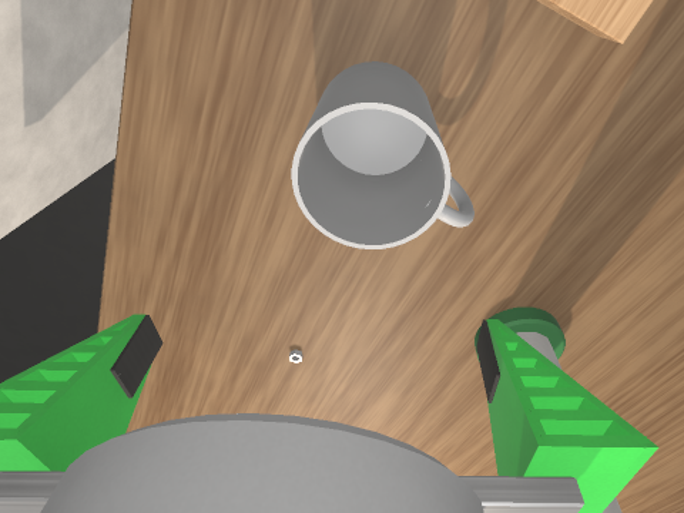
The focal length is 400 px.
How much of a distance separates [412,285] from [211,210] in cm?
19.1

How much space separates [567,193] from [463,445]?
1.263 ft

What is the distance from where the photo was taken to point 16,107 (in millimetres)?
722

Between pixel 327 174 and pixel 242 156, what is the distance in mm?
81

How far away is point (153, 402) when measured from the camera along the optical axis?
520 millimetres

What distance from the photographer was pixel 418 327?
0.413 metres

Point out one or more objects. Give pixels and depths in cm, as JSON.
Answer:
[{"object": "nut", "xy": [295, 356], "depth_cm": 45.2}, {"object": "mug", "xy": [375, 161], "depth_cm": 30.9}]

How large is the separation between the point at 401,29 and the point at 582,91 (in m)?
0.135

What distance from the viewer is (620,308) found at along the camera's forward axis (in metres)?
0.377

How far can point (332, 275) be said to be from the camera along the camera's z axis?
382 millimetres

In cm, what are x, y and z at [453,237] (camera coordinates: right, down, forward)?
(9.9, -1.7, 34.6)

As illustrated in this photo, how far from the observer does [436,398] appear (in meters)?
0.481

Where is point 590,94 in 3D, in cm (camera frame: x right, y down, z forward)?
(17.6, -11.5, 26.8)

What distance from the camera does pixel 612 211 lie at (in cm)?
31.7

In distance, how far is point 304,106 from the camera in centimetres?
29.4
